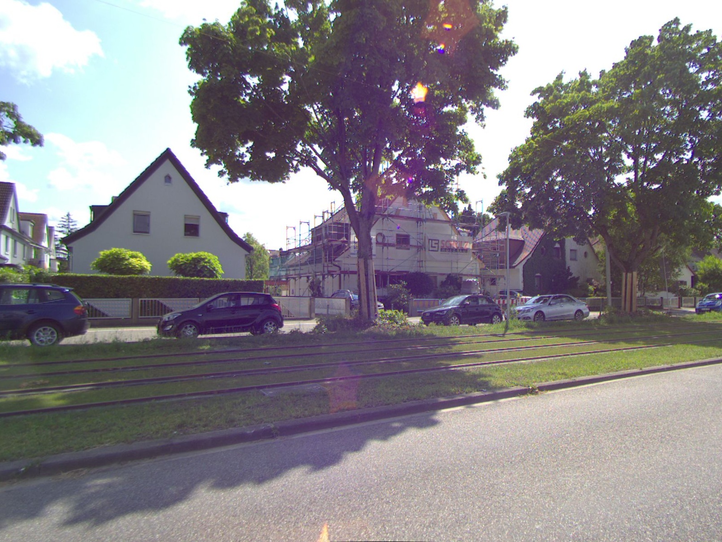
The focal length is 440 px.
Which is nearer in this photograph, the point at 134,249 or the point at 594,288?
the point at 134,249

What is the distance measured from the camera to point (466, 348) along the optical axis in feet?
35.6

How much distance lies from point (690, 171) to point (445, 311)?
13990 millimetres

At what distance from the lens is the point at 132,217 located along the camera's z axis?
84.8 feet

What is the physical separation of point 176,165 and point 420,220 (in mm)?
17469

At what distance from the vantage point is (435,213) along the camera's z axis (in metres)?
35.2

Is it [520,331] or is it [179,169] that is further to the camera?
[179,169]

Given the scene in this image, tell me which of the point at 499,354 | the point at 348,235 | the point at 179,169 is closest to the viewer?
the point at 499,354

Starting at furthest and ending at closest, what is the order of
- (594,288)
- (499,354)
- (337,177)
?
(594,288) > (337,177) > (499,354)

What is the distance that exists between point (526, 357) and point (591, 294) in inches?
1183

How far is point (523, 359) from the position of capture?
352 inches

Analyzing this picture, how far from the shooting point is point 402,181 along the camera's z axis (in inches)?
723

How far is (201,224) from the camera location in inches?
1064

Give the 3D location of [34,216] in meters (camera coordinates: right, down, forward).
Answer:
(-40.36, -6.55, 57.53)

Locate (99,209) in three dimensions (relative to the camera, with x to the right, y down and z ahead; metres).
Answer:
(-13.89, -3.13, 24.46)

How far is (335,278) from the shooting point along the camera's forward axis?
3180 centimetres

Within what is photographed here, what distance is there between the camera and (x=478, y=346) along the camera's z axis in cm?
1105

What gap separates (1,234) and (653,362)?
154 ft

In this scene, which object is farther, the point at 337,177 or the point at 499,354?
the point at 337,177

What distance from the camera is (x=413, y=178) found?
60.9 ft

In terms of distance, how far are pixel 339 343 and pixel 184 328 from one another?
513cm

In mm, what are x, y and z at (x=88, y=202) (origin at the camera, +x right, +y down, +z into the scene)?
(-16552, -4005, 28023)

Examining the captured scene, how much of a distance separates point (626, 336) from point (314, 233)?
26.3m
